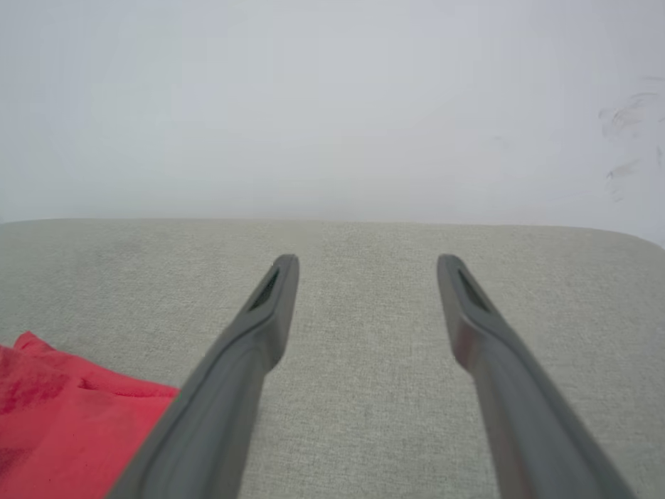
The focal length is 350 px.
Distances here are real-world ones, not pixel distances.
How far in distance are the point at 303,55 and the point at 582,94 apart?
449mm

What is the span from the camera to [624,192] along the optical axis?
561 millimetres

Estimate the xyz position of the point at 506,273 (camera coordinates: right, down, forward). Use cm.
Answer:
(18.6, 2.6, 36.0)

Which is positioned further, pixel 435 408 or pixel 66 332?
pixel 66 332

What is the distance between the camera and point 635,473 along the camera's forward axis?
192mm

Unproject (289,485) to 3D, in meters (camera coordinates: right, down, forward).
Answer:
(-0.026, 0.144, 0.214)

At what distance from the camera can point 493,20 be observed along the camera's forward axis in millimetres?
481

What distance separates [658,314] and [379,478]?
0.995 ft

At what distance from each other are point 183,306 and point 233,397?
319 mm

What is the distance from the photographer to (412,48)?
525 millimetres

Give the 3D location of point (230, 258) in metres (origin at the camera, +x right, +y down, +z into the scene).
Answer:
(-0.122, 0.010, 0.432)

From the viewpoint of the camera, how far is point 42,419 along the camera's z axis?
0.25 m

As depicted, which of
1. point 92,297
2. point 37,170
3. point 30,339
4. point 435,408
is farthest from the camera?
point 37,170

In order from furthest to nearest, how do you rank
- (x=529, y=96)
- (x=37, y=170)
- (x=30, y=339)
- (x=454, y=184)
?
(x=37, y=170) → (x=454, y=184) → (x=529, y=96) → (x=30, y=339)

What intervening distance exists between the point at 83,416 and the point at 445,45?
1.995 feet

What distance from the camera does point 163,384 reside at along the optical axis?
0.28 metres

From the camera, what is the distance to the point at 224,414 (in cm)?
6.6

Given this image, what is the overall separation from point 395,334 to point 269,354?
0.23 m

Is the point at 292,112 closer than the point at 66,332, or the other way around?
the point at 66,332

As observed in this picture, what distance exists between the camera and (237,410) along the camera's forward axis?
6.8 cm

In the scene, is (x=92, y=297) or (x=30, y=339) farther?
(x=92, y=297)

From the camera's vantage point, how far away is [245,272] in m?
0.40

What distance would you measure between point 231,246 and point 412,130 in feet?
1.18
